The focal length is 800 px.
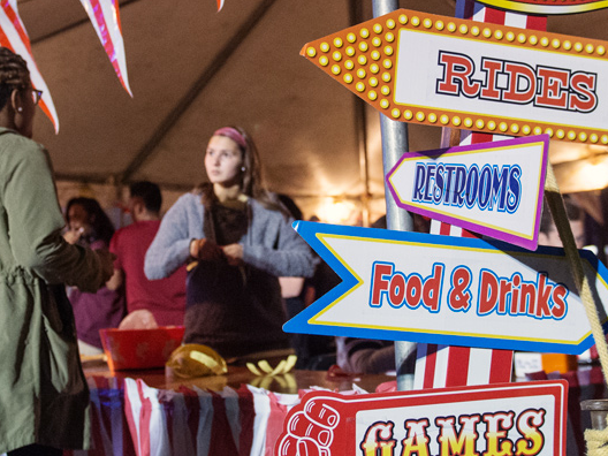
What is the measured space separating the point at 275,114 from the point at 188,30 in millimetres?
1325

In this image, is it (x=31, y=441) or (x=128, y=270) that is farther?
(x=128, y=270)

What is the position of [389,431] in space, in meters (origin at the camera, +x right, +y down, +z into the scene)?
(0.13, 0.31, 1.27)

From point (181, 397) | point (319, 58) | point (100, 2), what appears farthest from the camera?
point (100, 2)

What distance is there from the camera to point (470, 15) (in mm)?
1464

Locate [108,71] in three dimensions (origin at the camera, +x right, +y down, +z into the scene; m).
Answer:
(-1.28, -1.02, 5.18)

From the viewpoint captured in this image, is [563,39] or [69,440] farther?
[69,440]

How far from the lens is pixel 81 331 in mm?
4461

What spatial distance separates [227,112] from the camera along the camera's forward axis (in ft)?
20.5

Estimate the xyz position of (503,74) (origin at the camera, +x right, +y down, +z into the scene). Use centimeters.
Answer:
(32, -25, 129)

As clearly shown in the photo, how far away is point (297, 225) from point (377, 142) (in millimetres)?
5629

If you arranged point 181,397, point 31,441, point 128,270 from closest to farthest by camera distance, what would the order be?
point 31,441, point 181,397, point 128,270

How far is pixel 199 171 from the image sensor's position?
6.76 meters

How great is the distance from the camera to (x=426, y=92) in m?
1.26

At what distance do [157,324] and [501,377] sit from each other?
2626mm

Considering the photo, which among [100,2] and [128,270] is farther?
[128,270]

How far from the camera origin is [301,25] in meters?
5.47

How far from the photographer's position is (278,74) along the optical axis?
232 inches

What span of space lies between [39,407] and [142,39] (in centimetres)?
355

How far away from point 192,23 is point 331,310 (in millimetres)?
4124

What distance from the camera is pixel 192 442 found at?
2.42m

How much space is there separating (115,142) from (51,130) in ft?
1.79

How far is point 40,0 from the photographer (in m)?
3.74
